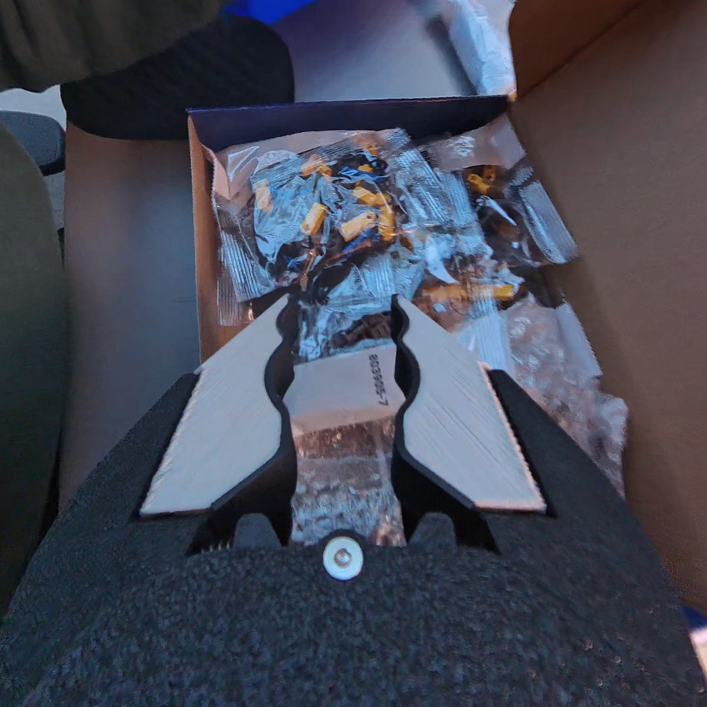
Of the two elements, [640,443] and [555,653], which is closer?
[555,653]

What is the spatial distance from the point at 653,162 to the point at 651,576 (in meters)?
0.203

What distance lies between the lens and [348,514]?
0.179m

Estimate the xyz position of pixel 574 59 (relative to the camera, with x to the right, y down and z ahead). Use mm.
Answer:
(137, -184, 208)

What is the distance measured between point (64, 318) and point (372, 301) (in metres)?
0.204

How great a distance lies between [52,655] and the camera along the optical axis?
47 millimetres

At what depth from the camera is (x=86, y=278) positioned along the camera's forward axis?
0.784ft

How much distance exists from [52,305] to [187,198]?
11.8cm

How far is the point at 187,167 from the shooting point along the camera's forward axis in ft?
0.880

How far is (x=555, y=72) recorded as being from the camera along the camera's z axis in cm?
21.7

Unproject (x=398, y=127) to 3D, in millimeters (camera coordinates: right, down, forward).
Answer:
(33, -167, 247)

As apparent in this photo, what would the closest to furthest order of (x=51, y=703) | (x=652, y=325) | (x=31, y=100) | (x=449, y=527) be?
1. (x=51, y=703)
2. (x=449, y=527)
3. (x=652, y=325)
4. (x=31, y=100)

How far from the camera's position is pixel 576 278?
21.3 centimetres

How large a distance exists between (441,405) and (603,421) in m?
0.158

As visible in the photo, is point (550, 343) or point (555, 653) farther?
point (550, 343)

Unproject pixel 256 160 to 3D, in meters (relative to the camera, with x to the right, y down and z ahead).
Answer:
(-0.065, -0.130, 0.223)

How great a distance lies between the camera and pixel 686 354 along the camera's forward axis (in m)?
0.174

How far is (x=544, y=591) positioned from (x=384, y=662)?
24 mm

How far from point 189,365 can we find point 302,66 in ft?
0.953

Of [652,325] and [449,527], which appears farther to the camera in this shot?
[652,325]

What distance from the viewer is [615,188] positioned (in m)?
0.189

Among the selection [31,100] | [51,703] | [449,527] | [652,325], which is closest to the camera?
[51,703]

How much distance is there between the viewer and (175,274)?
0.245 m
